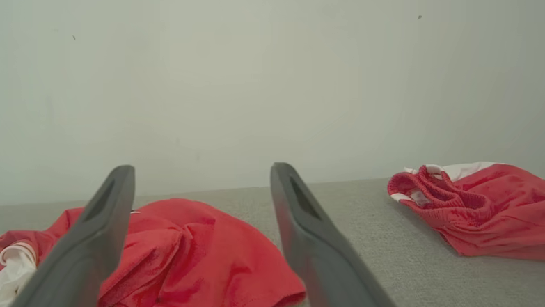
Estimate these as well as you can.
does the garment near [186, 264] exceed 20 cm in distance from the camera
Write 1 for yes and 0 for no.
1

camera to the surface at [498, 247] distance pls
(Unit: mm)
About 320 mm from the camera.

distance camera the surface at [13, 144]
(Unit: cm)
61.9 cm.

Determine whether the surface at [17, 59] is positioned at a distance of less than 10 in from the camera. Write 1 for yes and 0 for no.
0

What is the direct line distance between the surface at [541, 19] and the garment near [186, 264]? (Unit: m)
About 0.681 m, straight-line.

